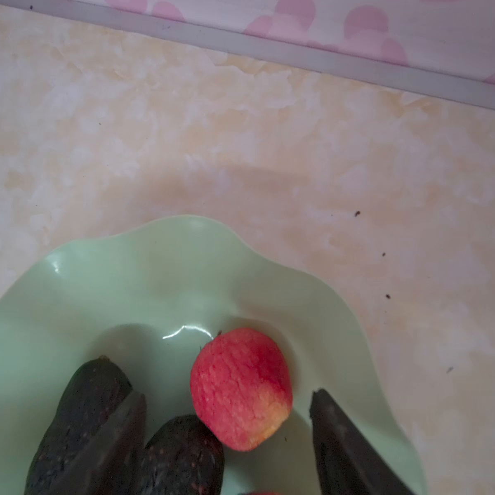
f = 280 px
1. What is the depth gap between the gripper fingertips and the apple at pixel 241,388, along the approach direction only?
approx. 2.8cm
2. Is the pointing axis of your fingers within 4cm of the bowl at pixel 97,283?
no
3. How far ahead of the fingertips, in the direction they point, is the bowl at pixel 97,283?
approx. 6.4cm
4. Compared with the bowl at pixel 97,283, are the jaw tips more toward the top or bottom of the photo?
bottom
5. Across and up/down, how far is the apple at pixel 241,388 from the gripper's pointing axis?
right: 0.9cm, down: 2.7cm
